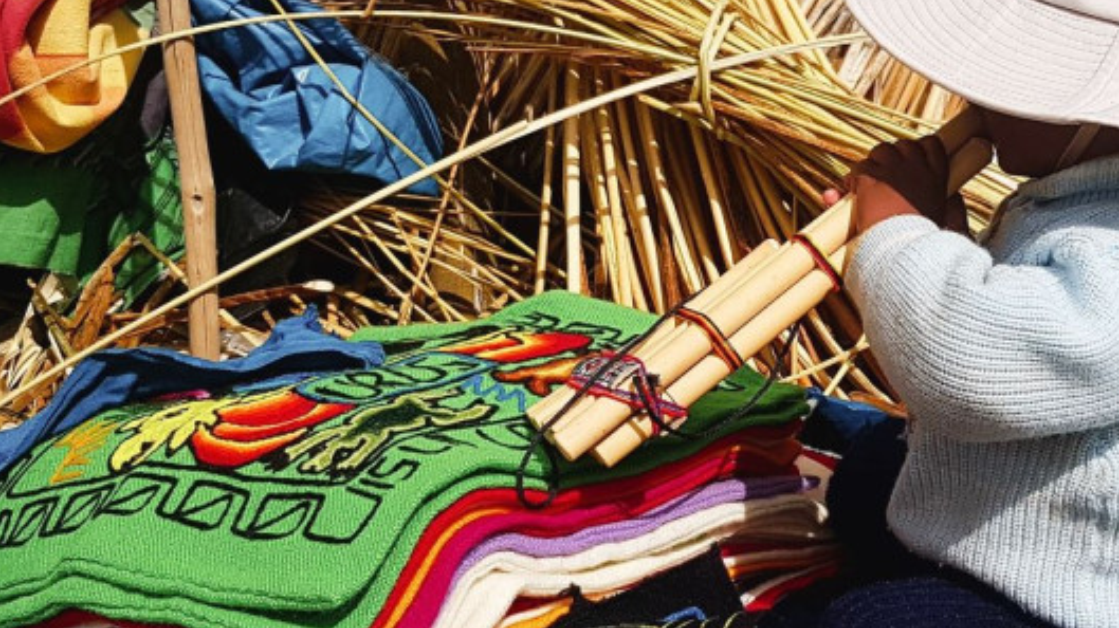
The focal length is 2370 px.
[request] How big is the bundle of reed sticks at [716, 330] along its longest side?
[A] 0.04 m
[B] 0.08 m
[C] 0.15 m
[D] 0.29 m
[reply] [D] 0.29 m
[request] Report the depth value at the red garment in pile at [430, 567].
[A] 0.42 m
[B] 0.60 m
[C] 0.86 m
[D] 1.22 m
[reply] [D] 1.22 m
